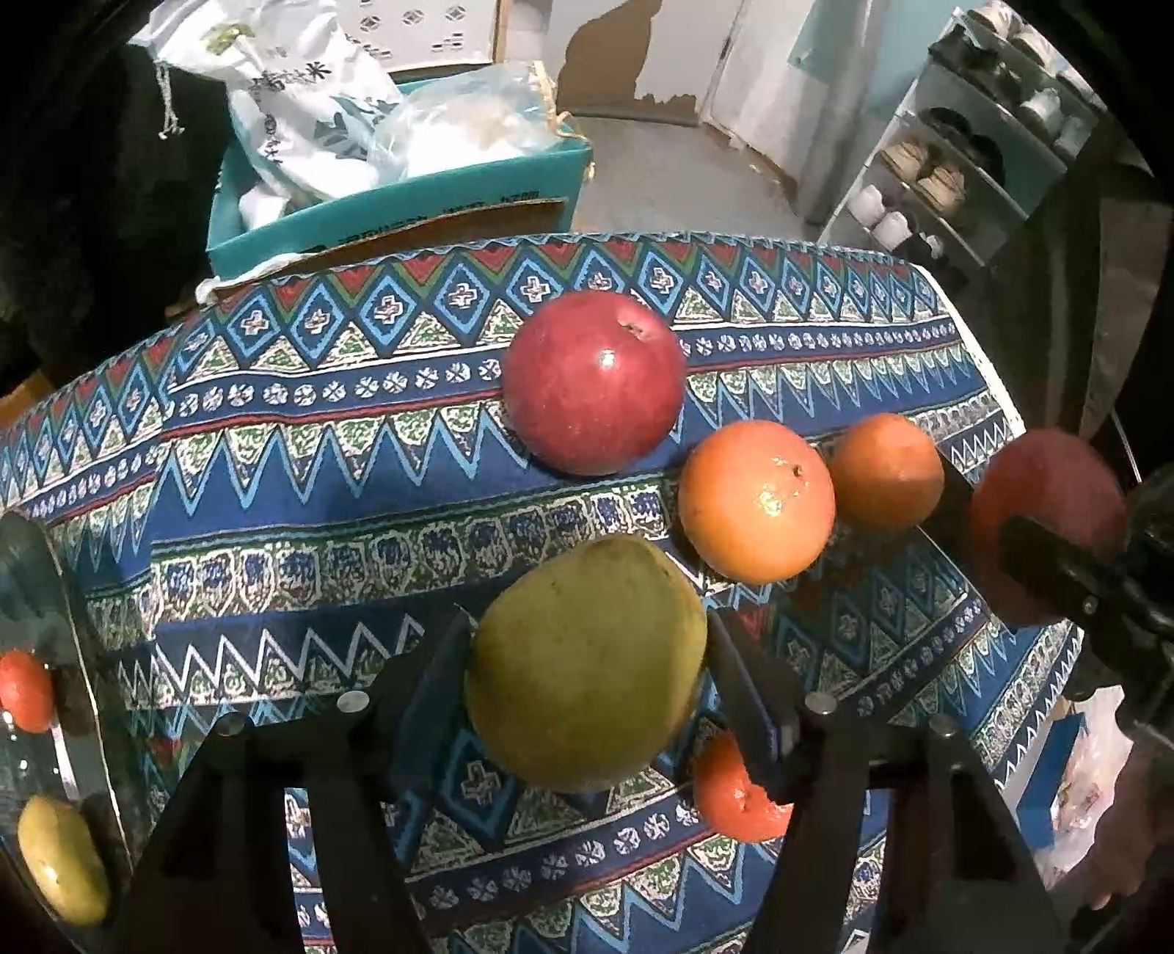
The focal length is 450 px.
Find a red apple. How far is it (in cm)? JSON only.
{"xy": [593, 376], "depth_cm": 14.1}
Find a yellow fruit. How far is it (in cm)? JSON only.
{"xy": [585, 660], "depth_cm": 8.6}
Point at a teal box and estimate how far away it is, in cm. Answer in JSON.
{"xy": [552, 173], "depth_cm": 33.2}
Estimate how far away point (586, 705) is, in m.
0.084
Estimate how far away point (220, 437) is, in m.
0.139
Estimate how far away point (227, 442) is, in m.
0.140
